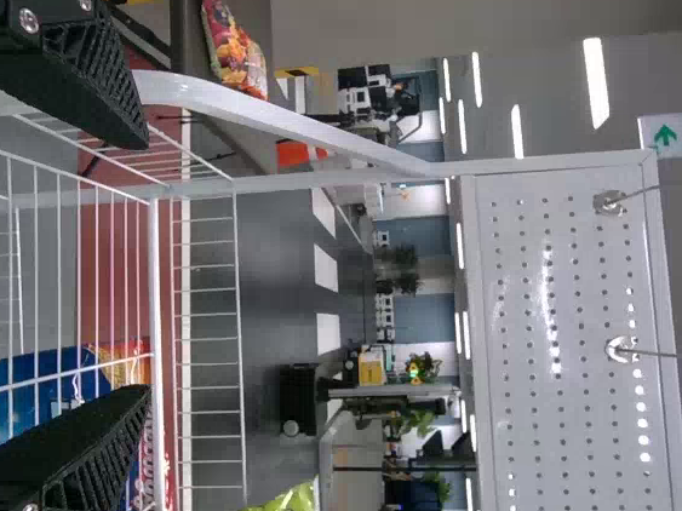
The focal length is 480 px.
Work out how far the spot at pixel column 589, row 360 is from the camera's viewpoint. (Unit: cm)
47 centimetres
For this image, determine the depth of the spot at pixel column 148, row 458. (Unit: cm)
53 centimetres
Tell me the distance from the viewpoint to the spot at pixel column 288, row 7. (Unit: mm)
2058 millimetres
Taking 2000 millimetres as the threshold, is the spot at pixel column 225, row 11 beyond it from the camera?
no
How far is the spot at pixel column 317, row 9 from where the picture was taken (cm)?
207 centimetres
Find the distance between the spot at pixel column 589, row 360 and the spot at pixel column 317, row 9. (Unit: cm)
201 centimetres
